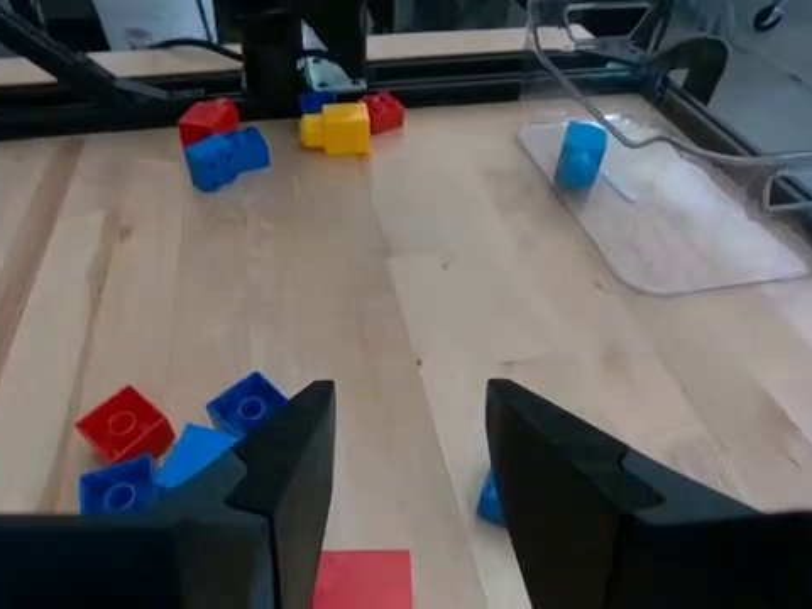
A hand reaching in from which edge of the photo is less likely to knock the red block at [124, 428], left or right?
Right.
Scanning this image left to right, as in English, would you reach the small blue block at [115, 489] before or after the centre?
Before.
